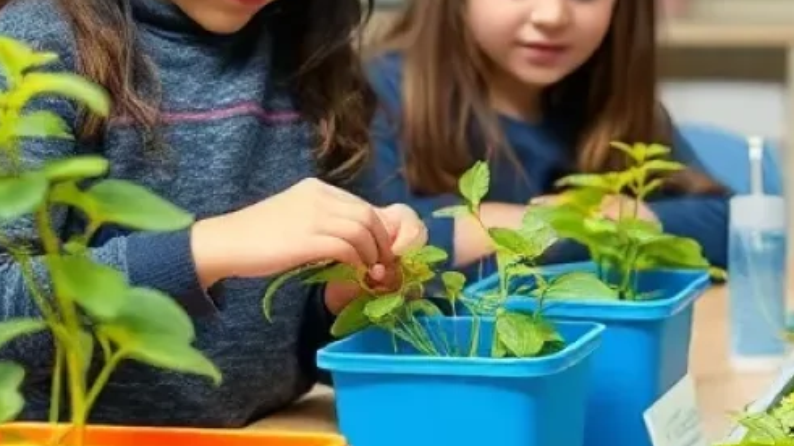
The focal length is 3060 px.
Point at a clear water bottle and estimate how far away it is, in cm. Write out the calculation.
Pixel: (757, 272)
Edge pixels: (755, 367), (757, 136)
Apparent size = √((757 - 755)² + (367 - 136)²) = 231 px
Actual size ≈ 16.0 cm
Depth = focal length × actual size / apparent size = 3060 × 16.0 / 231 = 211.9 cm
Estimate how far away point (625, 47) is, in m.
2.533
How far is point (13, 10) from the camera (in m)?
1.913
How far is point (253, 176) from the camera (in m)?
2.026
